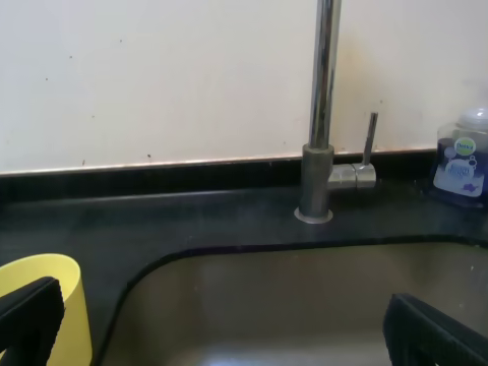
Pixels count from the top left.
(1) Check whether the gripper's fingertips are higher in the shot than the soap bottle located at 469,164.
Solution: no
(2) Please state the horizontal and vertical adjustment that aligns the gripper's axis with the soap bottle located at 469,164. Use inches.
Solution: 11.9 right, 3.8 down
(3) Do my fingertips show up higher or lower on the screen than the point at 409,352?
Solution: higher
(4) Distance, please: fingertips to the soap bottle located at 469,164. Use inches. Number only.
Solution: 17.6
